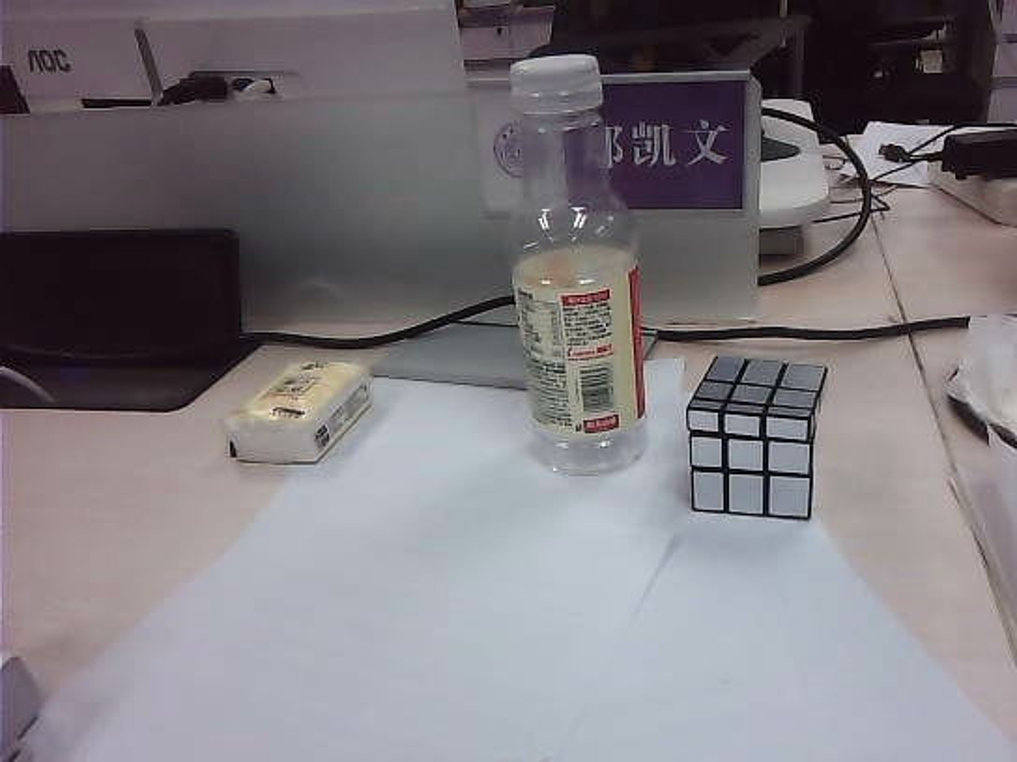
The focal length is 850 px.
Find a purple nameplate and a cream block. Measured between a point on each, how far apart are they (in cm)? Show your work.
Purple nameplate: at (677, 142), depth ≈ 55.3 cm
Cream block: at (301, 409), depth ≈ 48.4 cm
Gap across the image ≈ 28.1 cm
Depth gap = 55.3 − 48.4 = 6.9 cm
Total distance = √(gap across the image² + depth gap²) = √(28.1² + 6.9²) = 28.9 cm
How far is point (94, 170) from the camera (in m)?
0.642
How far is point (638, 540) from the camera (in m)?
0.404
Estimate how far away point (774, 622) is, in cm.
35.2
